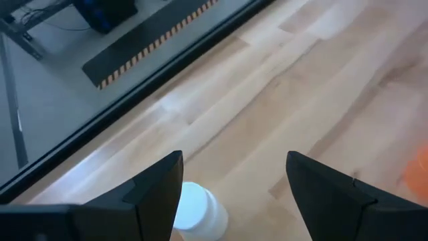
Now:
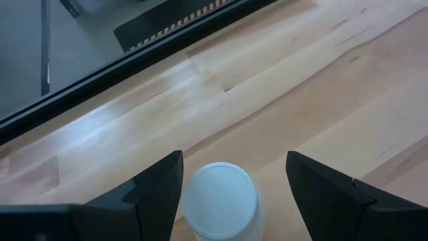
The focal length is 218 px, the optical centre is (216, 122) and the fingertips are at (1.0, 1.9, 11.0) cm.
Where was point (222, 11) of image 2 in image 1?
[178, 58]
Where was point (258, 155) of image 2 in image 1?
[218, 170]
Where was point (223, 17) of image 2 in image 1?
[179, 63]
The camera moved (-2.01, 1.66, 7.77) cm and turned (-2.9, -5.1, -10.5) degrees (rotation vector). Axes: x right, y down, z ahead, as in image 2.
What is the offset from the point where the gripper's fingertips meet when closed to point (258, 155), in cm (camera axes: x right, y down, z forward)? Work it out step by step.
In image 1: (218, 170)
Lens distortion: small
Corrected for the turn = (218, 170) rotated by (2.9, 5.1, 10.5) degrees = (230, 160)
Disparity in x = 230 - 258 = -28 px
Pixels from centre = 230 - 216 = 14 px
Depth = (focal length * move right - pixels from centre * move ahead) / disparity = (218 * (-2.01) - 14 * 7.77) / (-28) = (-438.18 - 108.78) / (-28) = -546.96 / (-28) = 19.5 cm
Right of the camera = (x - centre x) * depth / focal length = (258 - 216) * 19.5 / 218 = 3.8 cm
Down from the camera = (y - centre y) * depth / focal length = (155 - 122) * 19.5 / 218 = 3.0 cm
From the fingertips = (right, down, depth) - fingertips = (3.8, 3.0, 19.5) - (1.0, 1.9, 11.0) = (2.8, 1.1, 8.5) cm
Between the fingers? no
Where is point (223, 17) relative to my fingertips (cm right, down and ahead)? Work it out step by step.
In image 1: (179, 63)
Lens distortion: small
Corrected for the turn = (179, 63) rotated by (2.9, 5.1, 10.5) degrees = (211, 48)
Disparity in y = 48 - 17 = 31 px
Pixels from centre = 48 - 122 = -74 px
Depth = (focal length * move down - pixels from centre * move ahead) / disparity = (218 * 1.66 - (-74) * 7.77) / 31 = (361.88 - (-574.98)) / 31 = 936.86 / 31 = 30.2 cm
Right of the camera ~ 1.0 cm
Down from the camera ~ -14.7 cm
From the fingertips = (right, down, depth) - fingertips = (1.0, -14.7, 30.2) - (1.0, 1.9, 11.0) = (0.0, -16.6, 19.2) cm
Between the fingers? no
